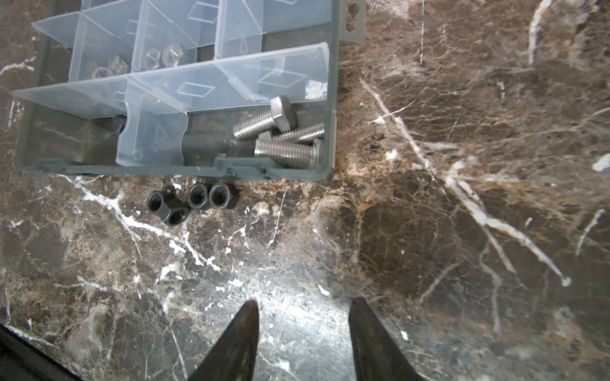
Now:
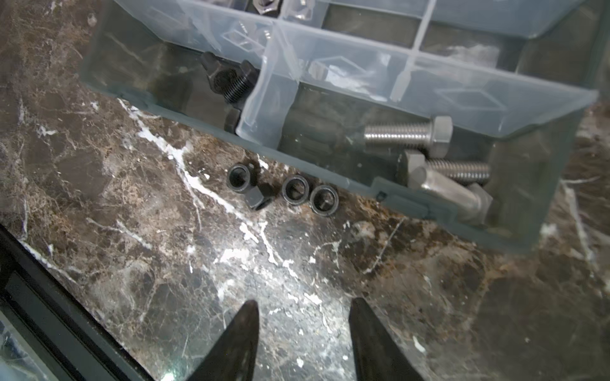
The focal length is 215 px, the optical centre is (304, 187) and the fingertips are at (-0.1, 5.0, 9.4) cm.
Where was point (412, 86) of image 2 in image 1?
[247, 84]
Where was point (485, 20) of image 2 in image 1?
[299, 19]
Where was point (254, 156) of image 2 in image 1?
[169, 182]
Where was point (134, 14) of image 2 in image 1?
[54, 106]
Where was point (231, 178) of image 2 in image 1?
[151, 206]
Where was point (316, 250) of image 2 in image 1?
[229, 240]
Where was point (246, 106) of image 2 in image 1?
[119, 141]
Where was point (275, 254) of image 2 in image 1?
[200, 256]
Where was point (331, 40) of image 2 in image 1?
[168, 74]
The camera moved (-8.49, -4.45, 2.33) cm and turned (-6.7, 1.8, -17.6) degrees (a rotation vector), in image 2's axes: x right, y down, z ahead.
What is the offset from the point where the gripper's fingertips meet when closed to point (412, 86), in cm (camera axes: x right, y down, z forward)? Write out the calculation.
In image 1: (247, 84)
Lens distortion: small
With the camera's turn undone = (247, 84) rotated by (6.7, -1.8, 17.6) degrees = (276, 36)
Disparity in x = 276 - 412 = -136 px
Pixels from centre = 276 - 304 = -28 px
Depth = (focal length · move right - pixels from centre · move ahead) / disparity = (215 · (-8.49) - (-28) · 2.33) / (-136) = (-1825.35 - (-65.24)) / (-136) = -1760.11 / (-136) = 12.9 cm
Right of the camera ≈ 6.5 cm
Down from the camera ≈ -5.7 cm
From the fingertips = (right, down, depth) - fingertips = (6.5, -5.7, 12.9) - (-0.1, 5.0, 9.4) = (6.6, -10.7, 3.5) cm
Between the fingers? no
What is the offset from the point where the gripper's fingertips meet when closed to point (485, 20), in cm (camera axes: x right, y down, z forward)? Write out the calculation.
In image 1: (299, 19)
Lens distortion: small
With the camera's turn undone = (299, 19) rotated by (6.7, -1.8, 17.6) degrees = (352, -19)
Disparity in x = 352 - 485 = -133 px
Pixels from centre = 352 - 304 = 48 px
Depth = (focal length · move right - pixels from centre · move ahead) / disparity = (215 · (-8.49) - 48 · 2.33) / (-133) = (-1825.35 - 111.84) / (-133) = -1937.19 / (-133) = 14.6 cm
Right of the camera ≈ 12.4 cm
Down from the camera ≈ -10.7 cm
From the fingertips = (right, down, depth) - fingertips = (12.4, -10.7, 14.6) - (-0.1, 5.0, 9.4) = (12.5, -15.7, 5.2) cm
Between the fingers? no
